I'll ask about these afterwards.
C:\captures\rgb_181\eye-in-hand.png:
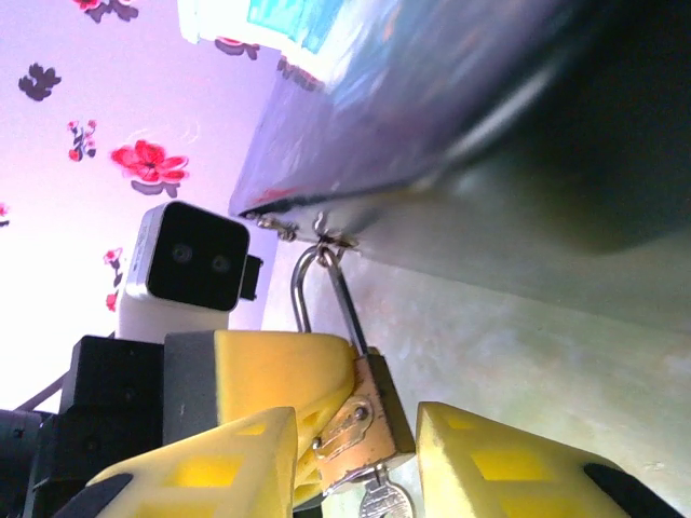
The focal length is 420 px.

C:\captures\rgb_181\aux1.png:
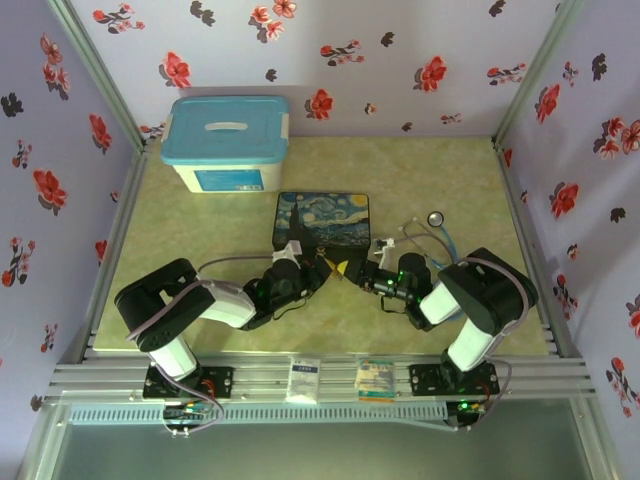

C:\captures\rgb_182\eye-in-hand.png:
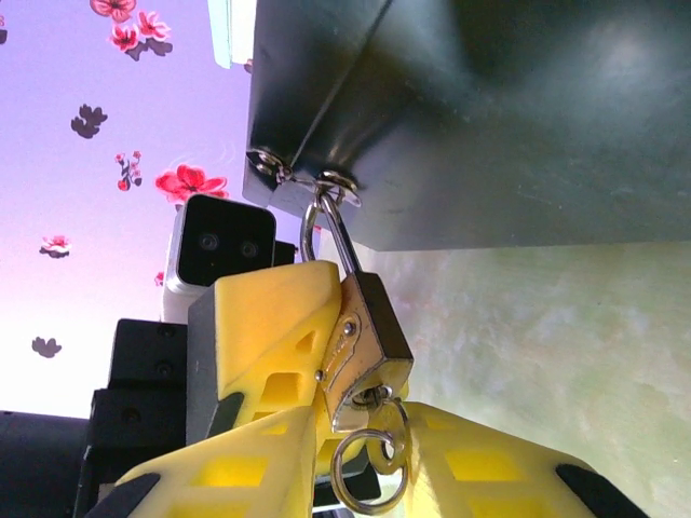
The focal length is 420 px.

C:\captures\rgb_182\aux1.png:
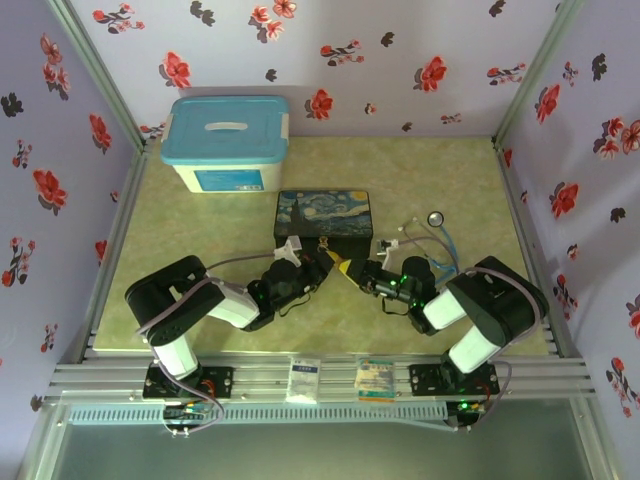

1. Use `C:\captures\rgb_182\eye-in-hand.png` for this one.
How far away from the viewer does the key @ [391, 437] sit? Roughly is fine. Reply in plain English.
Maybe 9 centimetres.
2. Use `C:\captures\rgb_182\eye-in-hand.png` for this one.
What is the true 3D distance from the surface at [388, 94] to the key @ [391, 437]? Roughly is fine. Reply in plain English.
It's about 8 centimetres.
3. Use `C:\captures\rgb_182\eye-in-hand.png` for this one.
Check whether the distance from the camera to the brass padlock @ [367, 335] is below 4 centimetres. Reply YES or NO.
NO.
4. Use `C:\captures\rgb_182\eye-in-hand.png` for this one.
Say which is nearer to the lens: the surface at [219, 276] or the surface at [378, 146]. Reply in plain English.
That would be the surface at [378, 146].
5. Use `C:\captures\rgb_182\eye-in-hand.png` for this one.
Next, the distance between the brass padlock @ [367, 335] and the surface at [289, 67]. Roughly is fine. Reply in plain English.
About 7 centimetres.
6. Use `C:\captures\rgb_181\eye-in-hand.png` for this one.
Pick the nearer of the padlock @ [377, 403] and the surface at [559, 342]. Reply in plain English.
I'd say the padlock @ [377, 403].
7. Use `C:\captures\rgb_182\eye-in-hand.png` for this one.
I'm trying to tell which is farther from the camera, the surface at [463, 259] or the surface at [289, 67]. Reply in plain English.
Farther: the surface at [463, 259]
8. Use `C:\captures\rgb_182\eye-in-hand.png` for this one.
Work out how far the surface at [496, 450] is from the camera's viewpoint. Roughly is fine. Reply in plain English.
That's 7 centimetres.
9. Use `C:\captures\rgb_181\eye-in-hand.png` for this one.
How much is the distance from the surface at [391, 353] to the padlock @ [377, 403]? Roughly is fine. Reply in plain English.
Just about 15 centimetres.
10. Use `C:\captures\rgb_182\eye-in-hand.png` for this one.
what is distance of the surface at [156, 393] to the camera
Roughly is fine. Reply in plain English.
The surface at [156, 393] sits about 14 centimetres away.
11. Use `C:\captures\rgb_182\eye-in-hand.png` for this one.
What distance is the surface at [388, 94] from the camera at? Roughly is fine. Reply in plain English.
Estimated at 9 centimetres.
